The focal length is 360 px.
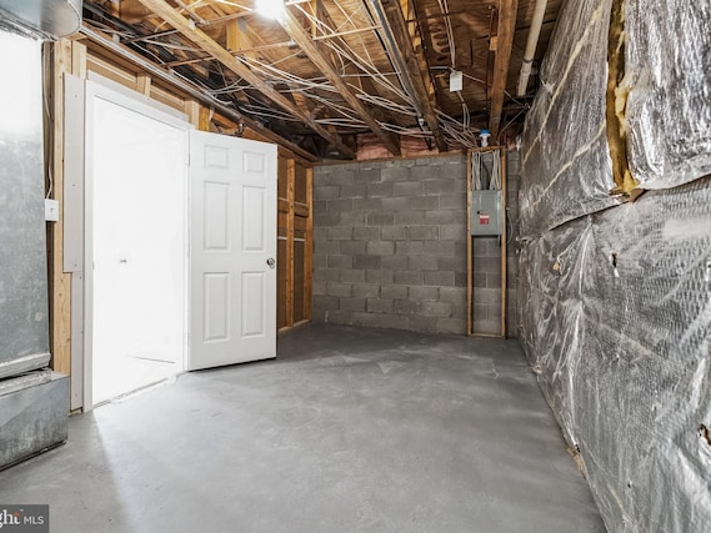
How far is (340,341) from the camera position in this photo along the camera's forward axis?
3928 mm

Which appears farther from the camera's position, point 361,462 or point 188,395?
point 188,395

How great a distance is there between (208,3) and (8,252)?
5.64ft

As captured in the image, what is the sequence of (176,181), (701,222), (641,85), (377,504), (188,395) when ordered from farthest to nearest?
1. (176,181)
2. (188,395)
3. (377,504)
4. (641,85)
5. (701,222)

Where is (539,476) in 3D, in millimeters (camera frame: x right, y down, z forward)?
(793, 905, 1551)

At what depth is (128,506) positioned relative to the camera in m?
1.37

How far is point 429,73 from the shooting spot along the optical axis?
9.93 feet

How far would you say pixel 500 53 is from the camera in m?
2.30

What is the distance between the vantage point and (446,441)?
6.03 feet

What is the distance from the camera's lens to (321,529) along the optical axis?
1.25 meters

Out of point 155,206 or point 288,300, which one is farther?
point 288,300

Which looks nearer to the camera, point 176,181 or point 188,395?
point 188,395

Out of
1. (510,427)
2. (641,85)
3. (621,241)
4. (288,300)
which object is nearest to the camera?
(641,85)

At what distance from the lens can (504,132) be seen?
4101 mm

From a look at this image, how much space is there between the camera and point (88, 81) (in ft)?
7.04

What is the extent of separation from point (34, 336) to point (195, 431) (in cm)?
88

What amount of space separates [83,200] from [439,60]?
8.91ft

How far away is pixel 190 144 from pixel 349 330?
2668 mm

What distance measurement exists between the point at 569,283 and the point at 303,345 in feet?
8.67

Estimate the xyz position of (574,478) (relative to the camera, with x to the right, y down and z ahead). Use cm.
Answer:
(93, 90, 153)

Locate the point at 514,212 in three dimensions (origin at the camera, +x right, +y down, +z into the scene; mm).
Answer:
(1763, -595, 3998)

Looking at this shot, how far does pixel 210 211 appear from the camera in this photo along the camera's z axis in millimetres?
2983

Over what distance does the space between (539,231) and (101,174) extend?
12.5ft
